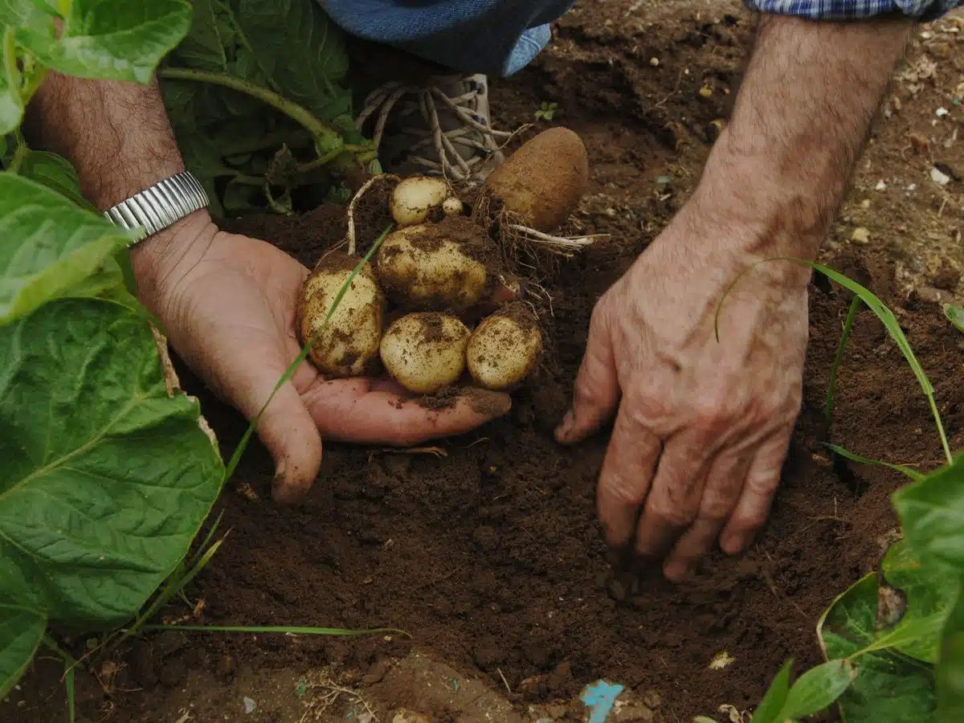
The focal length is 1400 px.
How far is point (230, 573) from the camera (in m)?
0.669
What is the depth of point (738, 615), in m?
0.683
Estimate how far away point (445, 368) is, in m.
0.719
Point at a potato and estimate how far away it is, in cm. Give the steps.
Location: (346, 319)
Endpoints: (336, 251), (346, 376)
Apparent size = √((346 − 336)² + (376 − 251)²) = 125 px
Real size ≈ 6.5 cm
Distance = focal length × real size / apparent size = 1400 × 6.5 / 125 = 72.8 cm
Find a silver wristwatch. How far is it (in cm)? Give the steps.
Location: (159, 206)
Endpoints: (114, 223), (203, 187)
Apparent size = √((203 − 114)² + (223 − 187)²) = 96 px
Real size ≈ 5.2 cm
Distance = focal length × real size / apparent size = 1400 × 5.2 / 96 = 75.8 cm
